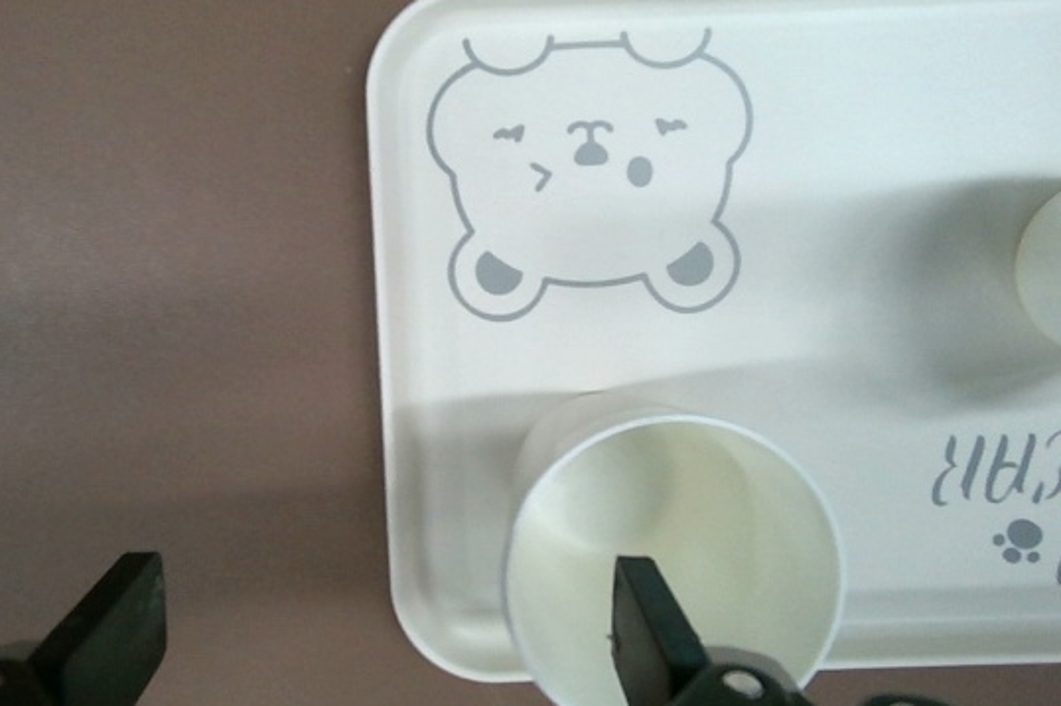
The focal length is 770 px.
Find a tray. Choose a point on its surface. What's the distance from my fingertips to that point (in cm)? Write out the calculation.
Where the fingertips would meet: pixel (388, 597), depth ≈ 16.4 cm
Tray: pixel (734, 196), depth ≈ 24.6 cm
Ahead = object depth - fingertip depth = 24.6 - 16.4 = 8.2 cm
Right of the fingertips ≈ 10.7 cm
Down from the fingertips ≈ -9.8 cm
Total distance = √(ahead² + right² + down²) = √(8.2² + 10.7² + (-9.8)²) = 16.7 cm
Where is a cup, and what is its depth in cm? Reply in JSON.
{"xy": [620, 476], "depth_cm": 25.1}
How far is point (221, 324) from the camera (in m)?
0.254
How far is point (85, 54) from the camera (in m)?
0.249
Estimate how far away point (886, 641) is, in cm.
25.2
